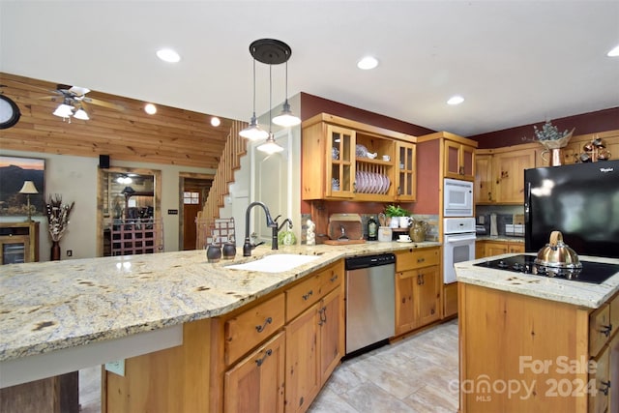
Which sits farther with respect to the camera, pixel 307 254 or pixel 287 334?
pixel 307 254

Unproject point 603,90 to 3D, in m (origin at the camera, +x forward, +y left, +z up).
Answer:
(2.77, -2.89, 1.14)

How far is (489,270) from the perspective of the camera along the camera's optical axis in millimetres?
1609

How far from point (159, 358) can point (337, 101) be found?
9.03 feet

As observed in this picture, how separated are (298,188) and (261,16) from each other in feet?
4.98

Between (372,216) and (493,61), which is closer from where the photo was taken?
(493,61)

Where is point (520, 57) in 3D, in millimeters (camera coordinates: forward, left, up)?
(2156, -1618, 1140)

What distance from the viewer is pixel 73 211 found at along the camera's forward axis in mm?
5395

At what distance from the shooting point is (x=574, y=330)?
1.20m

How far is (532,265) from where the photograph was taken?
169cm

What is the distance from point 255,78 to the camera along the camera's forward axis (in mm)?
2527

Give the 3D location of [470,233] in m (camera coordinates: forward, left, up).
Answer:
(3.47, -1.99, -0.33)

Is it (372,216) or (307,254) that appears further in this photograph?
(372,216)

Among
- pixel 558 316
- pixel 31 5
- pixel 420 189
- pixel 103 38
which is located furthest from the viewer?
pixel 420 189

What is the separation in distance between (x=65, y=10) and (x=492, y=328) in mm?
2965

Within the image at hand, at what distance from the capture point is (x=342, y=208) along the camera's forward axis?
319 cm

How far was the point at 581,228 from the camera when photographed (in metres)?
2.50

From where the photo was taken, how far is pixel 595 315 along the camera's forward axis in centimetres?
123

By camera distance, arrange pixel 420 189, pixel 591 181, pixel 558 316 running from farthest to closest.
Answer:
pixel 420 189 > pixel 591 181 > pixel 558 316

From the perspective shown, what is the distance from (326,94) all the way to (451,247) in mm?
2186

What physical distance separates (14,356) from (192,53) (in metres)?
2.09

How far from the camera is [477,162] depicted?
411cm

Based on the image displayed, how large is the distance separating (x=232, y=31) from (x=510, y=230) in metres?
4.27
